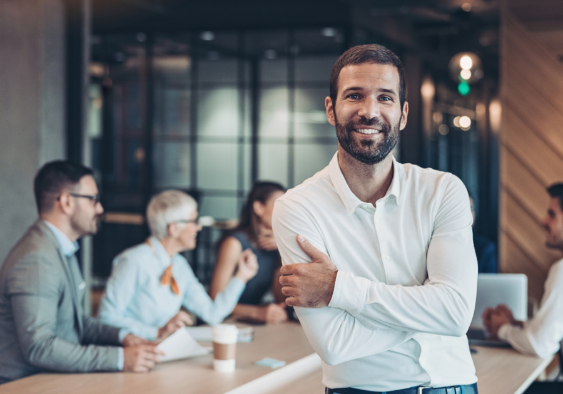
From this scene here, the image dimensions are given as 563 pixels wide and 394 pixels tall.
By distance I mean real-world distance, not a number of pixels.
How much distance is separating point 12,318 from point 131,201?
6.16 m

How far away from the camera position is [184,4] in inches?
244

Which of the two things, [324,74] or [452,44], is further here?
[452,44]

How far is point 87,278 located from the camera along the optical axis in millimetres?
4617

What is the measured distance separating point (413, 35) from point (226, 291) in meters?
6.43

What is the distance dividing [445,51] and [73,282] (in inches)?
330

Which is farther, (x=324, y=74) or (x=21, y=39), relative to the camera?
(x=324, y=74)

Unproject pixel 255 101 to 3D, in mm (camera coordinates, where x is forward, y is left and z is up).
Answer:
(7172, 329, 1215)

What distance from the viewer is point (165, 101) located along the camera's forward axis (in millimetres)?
7902

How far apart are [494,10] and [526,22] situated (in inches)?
70.5

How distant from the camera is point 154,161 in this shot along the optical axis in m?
7.09

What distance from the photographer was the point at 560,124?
414 centimetres

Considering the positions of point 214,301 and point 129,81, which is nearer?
point 214,301

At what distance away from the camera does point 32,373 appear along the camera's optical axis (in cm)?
218

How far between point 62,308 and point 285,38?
4.89 m

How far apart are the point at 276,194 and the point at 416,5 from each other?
10.5 feet

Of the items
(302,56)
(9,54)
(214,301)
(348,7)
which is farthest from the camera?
(302,56)

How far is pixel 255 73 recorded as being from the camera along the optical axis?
23.7 feet

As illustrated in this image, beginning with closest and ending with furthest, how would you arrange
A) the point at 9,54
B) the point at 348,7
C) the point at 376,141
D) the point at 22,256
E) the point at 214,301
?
the point at 376,141 → the point at 22,256 → the point at 214,301 → the point at 9,54 → the point at 348,7

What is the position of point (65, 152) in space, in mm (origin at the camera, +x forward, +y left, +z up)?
(4492, 1708, 355)

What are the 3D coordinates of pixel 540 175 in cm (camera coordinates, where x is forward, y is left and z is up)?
(419, -192, 16)

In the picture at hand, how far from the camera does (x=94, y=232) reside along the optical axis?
8.51 ft

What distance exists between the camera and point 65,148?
14.7 feet
